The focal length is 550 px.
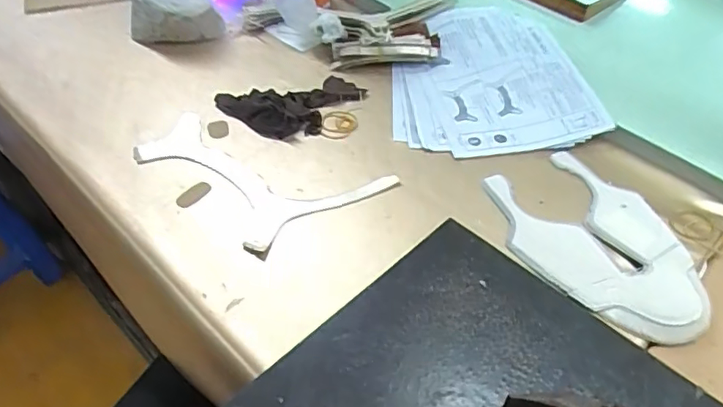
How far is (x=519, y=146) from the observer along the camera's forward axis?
0.673 meters

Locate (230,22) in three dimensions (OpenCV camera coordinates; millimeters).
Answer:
(-200, -275, 840)

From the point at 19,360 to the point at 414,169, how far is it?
1.051 meters

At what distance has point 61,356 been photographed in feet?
3.976

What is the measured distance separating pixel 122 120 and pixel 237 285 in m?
0.299

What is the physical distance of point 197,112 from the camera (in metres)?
0.702

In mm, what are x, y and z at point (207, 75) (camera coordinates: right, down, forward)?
(-204, -169, 730)

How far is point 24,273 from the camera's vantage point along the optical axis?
1239mm

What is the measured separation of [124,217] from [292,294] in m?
0.207

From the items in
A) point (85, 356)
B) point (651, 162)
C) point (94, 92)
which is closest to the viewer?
point (651, 162)

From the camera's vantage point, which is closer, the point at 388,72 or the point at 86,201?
the point at 86,201

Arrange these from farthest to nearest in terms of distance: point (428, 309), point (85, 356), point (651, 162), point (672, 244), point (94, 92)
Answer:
point (85, 356), point (94, 92), point (651, 162), point (672, 244), point (428, 309)

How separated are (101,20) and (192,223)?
440mm

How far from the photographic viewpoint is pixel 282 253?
56.3 centimetres

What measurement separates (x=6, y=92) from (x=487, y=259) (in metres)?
0.646

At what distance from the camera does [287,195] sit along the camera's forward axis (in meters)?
0.623

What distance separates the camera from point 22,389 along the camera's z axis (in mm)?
1176

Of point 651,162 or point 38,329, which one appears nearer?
point 651,162

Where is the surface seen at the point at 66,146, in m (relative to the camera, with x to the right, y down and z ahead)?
(-0.355, -0.069, 0.665)

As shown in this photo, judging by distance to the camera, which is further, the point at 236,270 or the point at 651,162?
the point at 651,162

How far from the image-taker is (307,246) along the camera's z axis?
0.570m

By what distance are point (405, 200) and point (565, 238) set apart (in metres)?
0.173

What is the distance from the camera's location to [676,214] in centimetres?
61.6
